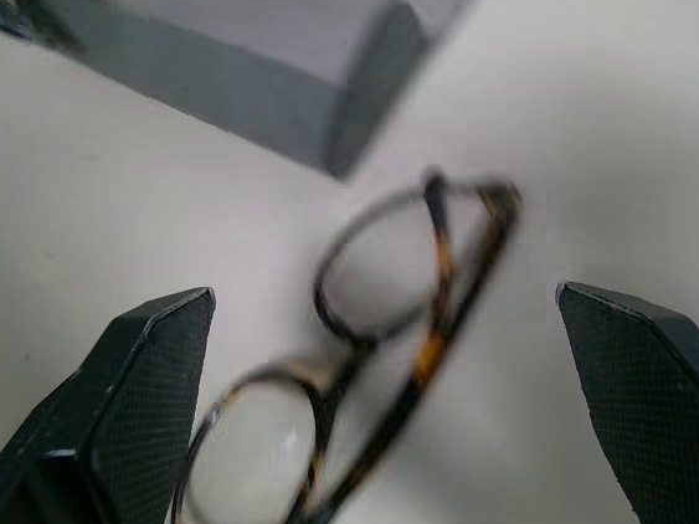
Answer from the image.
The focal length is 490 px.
**Question:** How far does the spot at (114,101) sit from the spot at (92,427) (inches)? Round it.
**Answer:** ~7 inches

**Question:** How far does the spot at (678,370) sit from the spot at (385,507) (inches)? Round it.
**Answer:** ~3 inches

**Question:** How far does the spot at (473,6) sit from the spot at (113,97) (inches)? Round it.
**Answer:** ~6 inches

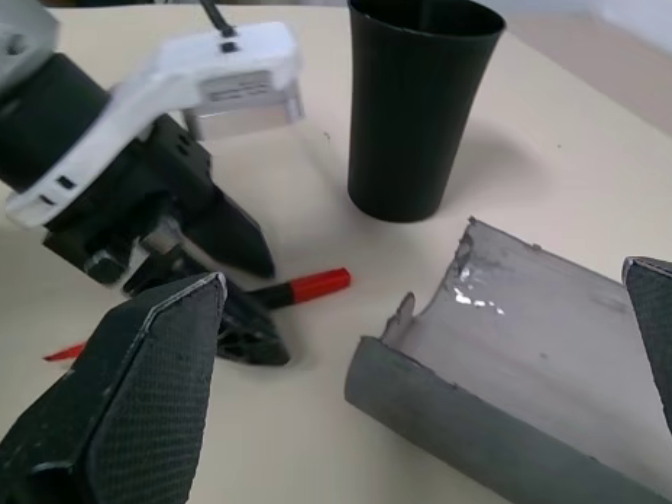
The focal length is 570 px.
**Question:** How far does the spot at (365,487) sit from the spot at (491,203) (inches)? Round it.
**Answer:** ~8 inches

**Question:** How far does the spot at (135,93) sit from the spot at (552,381) (inches)? Round it.
**Answer:** ~8 inches

**Question:** How far does the spot at (461,300) sit from the spot at (381,74) (inches)? Round it.
**Answer:** ~5 inches

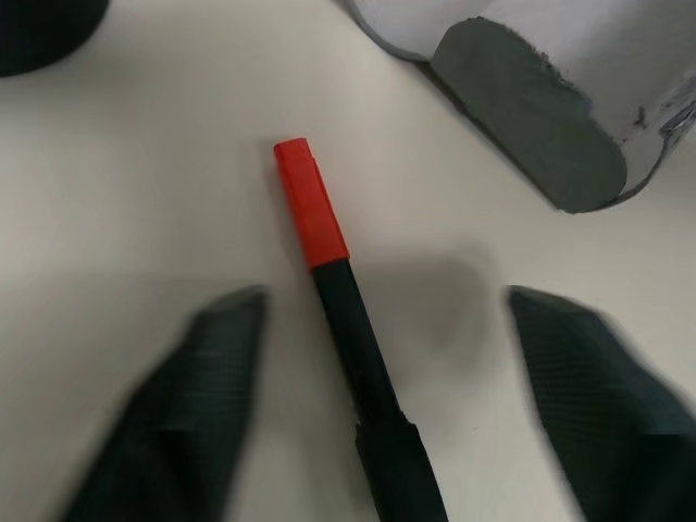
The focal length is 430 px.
**Question:** How far does the spot at (444,389) sit from the spot at (461,26) (inches)? Round it.
**Answer:** ~4 inches

**Question:** How far does the spot at (265,172) sit from the spot at (571,79) (inches)? Round it.
**Answer:** ~3 inches

**Question:** How far does the spot at (319,444) sit from the spot at (41,76) (inches)? Round it.
**Answer:** ~5 inches

